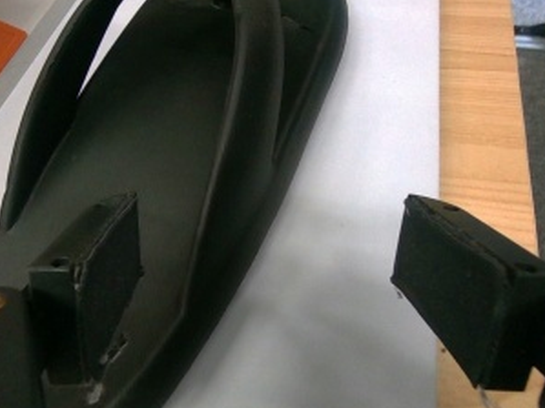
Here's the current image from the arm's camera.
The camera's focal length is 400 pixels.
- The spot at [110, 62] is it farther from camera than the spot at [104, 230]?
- yes
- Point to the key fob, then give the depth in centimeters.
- I'd need a view that shows the key fob, and this one doesn't.
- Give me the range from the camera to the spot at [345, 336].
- 14.7 cm
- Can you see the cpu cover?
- no
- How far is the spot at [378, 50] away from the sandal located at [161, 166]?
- 13.8 cm
